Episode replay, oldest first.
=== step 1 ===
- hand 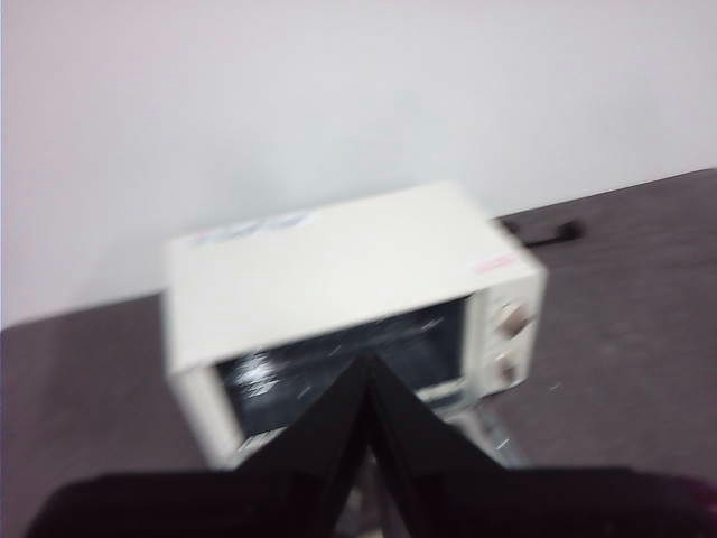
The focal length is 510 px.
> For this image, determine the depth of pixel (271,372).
approx. 63.4 centimetres
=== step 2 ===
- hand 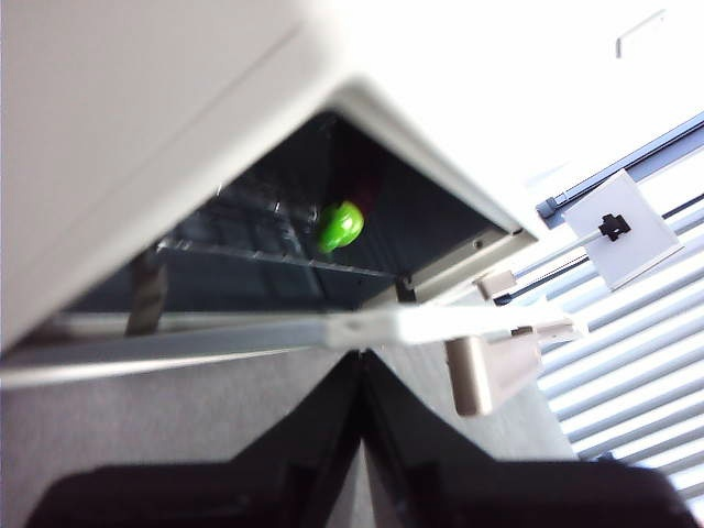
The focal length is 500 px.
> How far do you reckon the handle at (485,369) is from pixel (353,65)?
approx. 11.7 centimetres
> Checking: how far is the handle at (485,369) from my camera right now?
approx. 17.9 centimetres
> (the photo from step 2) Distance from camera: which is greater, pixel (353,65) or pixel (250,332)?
pixel (250,332)
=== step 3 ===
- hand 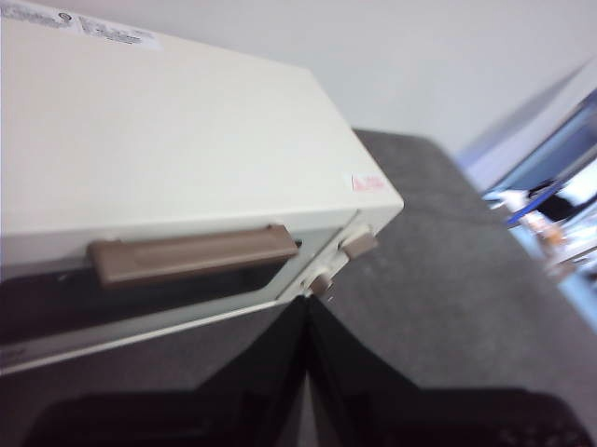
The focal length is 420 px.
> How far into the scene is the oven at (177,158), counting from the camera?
approx. 28.7 centimetres
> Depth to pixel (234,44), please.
approx. 61.9 centimetres
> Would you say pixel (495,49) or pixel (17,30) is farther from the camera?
pixel (495,49)
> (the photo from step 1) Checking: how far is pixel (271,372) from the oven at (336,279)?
approx. 19.1 centimetres
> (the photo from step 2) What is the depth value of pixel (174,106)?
approx. 11.5 centimetres
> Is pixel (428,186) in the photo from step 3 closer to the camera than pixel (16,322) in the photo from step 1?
nope
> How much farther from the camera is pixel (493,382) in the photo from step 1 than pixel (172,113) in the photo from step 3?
27.9 centimetres
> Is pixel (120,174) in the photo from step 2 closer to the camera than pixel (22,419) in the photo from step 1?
yep
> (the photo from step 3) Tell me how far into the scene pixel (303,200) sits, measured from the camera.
approx. 32.6 centimetres
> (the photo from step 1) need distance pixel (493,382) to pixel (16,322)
approx. 71.8 centimetres
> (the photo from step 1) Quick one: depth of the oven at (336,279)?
approx. 51.2 centimetres
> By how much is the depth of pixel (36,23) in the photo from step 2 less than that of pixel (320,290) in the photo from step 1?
37.1 centimetres
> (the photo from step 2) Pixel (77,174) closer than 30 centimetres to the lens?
yep
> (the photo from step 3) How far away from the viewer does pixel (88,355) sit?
approx. 37.3 centimetres
